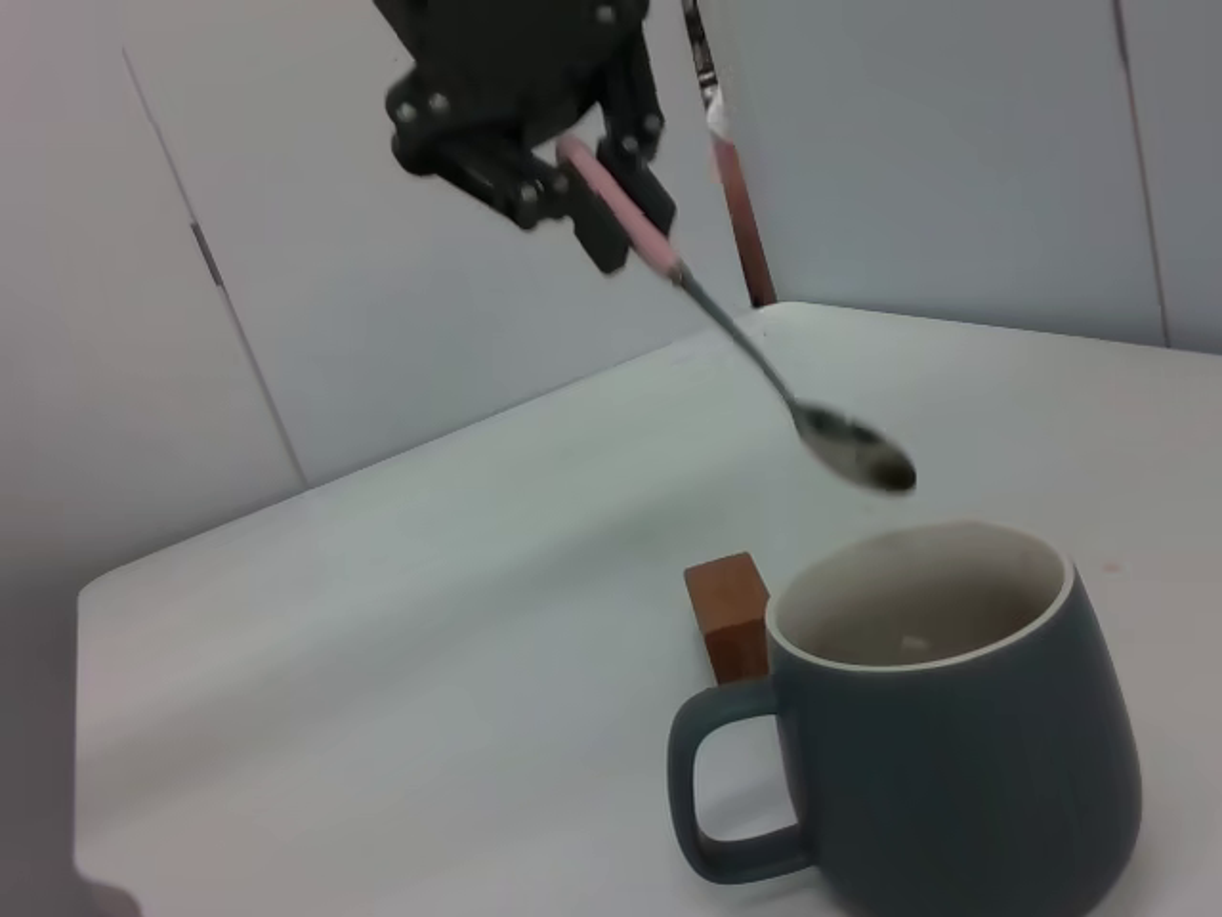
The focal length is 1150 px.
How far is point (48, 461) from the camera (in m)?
0.80
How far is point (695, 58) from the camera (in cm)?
94.9
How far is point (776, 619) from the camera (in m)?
0.33
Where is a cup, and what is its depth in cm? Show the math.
Position in the image: (940, 692)
Edge pixels: (674, 720), (1127, 720)
Size in pixels = 1127 - 674 = 453 px
Real size: about 12.0 cm
Depth = focal length * real size / size in pixels = 1150 * 12.0 / 453 = 30.5 cm
